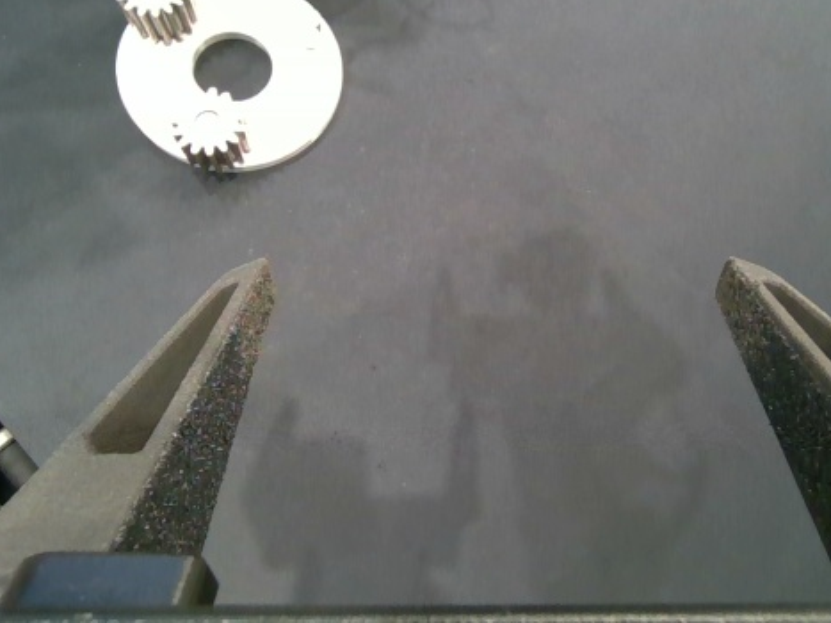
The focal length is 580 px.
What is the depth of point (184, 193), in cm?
35.4
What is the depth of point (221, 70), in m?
0.37
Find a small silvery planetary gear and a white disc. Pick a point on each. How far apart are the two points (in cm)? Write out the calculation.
Small silvery planetary gear: at (210, 136), depth ≈ 34.4 cm
White disc: at (253, 11), depth ≈ 37.5 cm
Offset in the image plane ≈ 9.2 cm
Depth offset = 37.5 - 34.4 = 3.1 cm
Total distance = √(offset in the image plane² + depth offset²) = √(9.2² + 3.1²) = 9.7 cm
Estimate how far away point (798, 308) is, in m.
0.10
